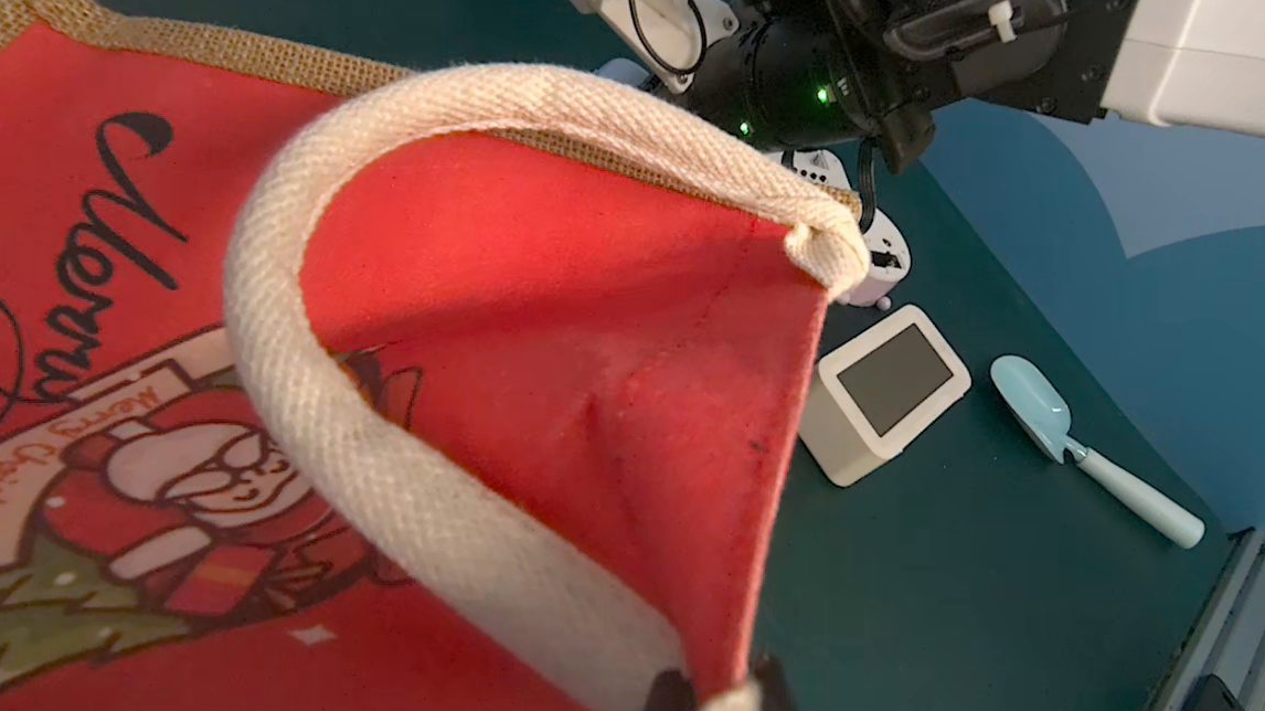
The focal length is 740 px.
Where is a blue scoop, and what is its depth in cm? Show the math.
Pixel: (1035, 402)
Edge pixels: (991, 365), (1186, 546)
Apparent span = √((1186 − 991)² + (546 − 365)²) = 266 px
True span ≈ 20.7 cm
Distance from the camera = focal length × true span / apparent span = 740 × 20.7 / 266 = 57.6 cm
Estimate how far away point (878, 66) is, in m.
0.292
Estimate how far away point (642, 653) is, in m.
0.100
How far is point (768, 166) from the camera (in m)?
0.161
